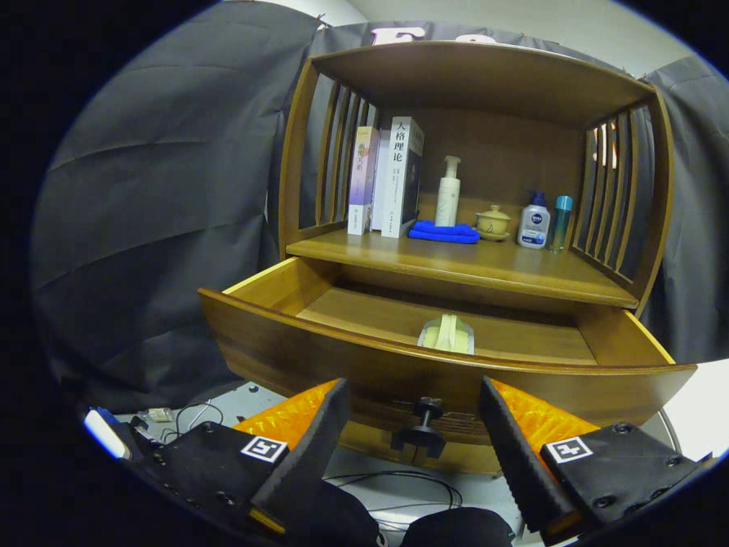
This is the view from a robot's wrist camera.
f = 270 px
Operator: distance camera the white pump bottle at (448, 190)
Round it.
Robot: 50 centimeters
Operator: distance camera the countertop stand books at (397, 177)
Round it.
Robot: 45 centimeters
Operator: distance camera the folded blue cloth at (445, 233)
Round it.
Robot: 48 centimeters
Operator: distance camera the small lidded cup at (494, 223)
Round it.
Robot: 49 centimeters
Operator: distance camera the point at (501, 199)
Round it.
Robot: 55 centimeters
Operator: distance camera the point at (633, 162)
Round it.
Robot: 22 centimeters
